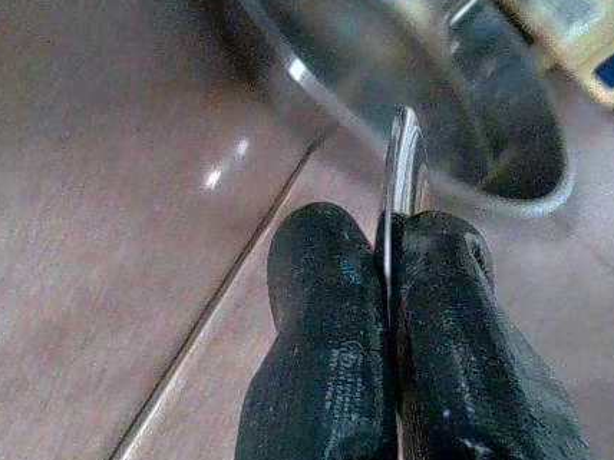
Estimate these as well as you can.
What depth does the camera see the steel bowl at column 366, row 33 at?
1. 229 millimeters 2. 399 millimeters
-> 1. 229 millimeters
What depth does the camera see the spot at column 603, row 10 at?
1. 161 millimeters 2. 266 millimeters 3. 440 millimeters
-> 2. 266 millimeters
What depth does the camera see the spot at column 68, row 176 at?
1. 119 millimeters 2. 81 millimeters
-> 1. 119 millimeters
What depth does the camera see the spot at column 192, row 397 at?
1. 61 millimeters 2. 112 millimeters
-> 2. 112 millimeters
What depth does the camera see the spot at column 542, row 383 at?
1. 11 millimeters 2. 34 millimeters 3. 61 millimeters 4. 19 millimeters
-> 3. 61 millimeters
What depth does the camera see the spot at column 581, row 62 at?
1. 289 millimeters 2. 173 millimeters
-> 1. 289 millimeters
